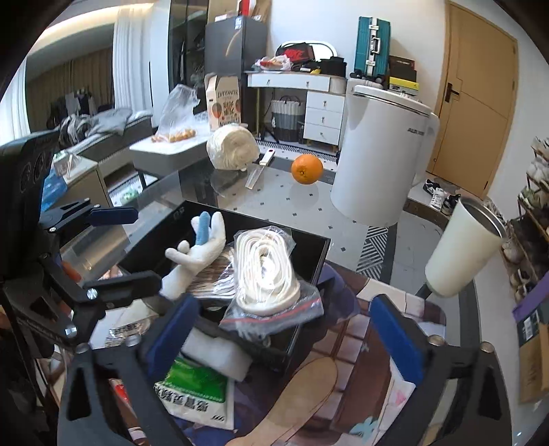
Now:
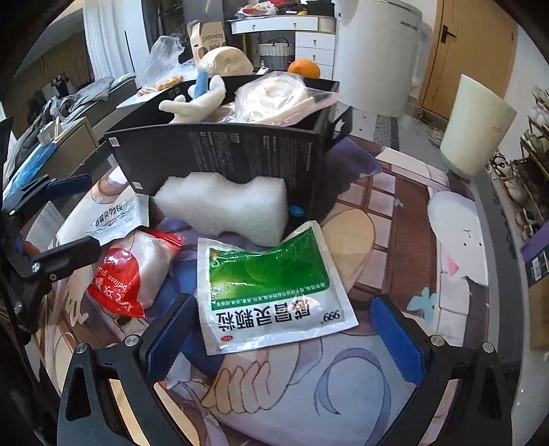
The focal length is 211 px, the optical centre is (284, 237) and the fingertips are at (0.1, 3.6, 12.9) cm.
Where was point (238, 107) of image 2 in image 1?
[236, 267]
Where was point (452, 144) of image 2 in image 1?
[437, 270]
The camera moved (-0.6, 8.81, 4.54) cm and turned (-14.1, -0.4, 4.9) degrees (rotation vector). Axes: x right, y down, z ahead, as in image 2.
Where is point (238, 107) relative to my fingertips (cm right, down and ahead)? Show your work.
In image 1: (236, 267)
Lens distortion: too large to triangulate
Depth by eye: about 14.1 cm
Right of the camera: about -3.7 cm
Down from the camera: about -10.3 cm
From the fingertips = (right, down, depth) - fingertips = (-3.7, -10.3, 14.1) - (0.1, 3.6, 12.9) = (-3.8, -13.9, 1.2) cm
If I closed now, would that point be between the fingertips? no
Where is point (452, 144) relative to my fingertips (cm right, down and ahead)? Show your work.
In image 1: (437, 270)
Lens distortion: too large to triangulate
Depth by eye: about 18.4 cm
Right of the camera: about 21.3 cm
Down from the camera: about -11.8 cm
From the fingertips = (right, down, depth) - fingertips = (21.3, -11.8, 18.4) - (0.1, 3.6, 12.9) = (21.2, -15.4, 5.5) cm
If I closed now, would that point be between the fingertips? no
